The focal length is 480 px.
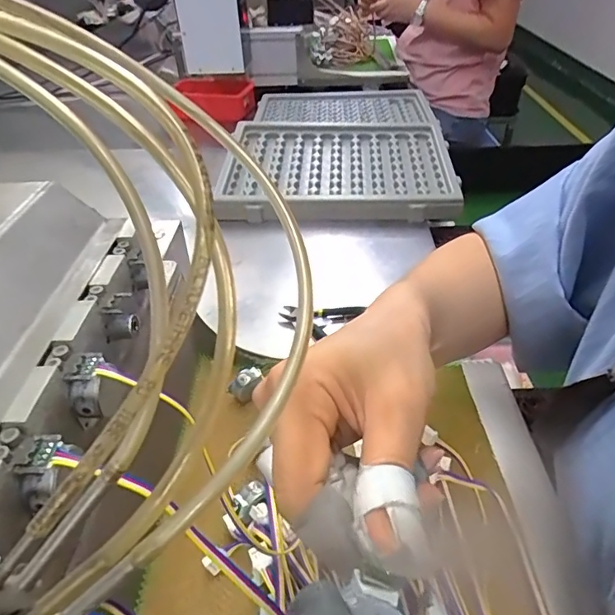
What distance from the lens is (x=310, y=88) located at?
4.297 ft

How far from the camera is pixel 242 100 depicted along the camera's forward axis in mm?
1196

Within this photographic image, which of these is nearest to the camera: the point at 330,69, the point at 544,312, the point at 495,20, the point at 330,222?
the point at 544,312

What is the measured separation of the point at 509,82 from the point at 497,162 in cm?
74.9

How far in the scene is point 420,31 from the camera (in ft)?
4.414

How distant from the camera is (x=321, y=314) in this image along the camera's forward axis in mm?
579

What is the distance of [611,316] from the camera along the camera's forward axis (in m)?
0.252

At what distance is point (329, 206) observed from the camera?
0.754m

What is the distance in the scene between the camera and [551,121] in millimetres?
2026

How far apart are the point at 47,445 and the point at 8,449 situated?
0.012m

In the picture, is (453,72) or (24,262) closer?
(24,262)

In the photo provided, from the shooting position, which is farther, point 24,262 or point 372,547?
point 24,262

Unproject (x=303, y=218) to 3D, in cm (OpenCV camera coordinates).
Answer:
(-0.6, -13.8, 74.4)

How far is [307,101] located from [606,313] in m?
1.124

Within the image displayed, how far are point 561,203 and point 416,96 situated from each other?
1061 mm

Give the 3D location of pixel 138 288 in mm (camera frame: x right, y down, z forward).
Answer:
(-101, -12, 289)

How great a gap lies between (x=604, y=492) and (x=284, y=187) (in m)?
0.695

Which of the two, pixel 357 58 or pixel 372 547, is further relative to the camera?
pixel 357 58

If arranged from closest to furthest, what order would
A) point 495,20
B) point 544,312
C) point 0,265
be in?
point 0,265 → point 544,312 → point 495,20

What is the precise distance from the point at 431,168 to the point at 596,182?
0.645 metres

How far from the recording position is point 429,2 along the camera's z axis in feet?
4.012

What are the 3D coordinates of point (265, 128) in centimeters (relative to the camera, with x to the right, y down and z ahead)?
(-8.6, -36.3, 97.9)

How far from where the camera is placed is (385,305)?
0.225 m
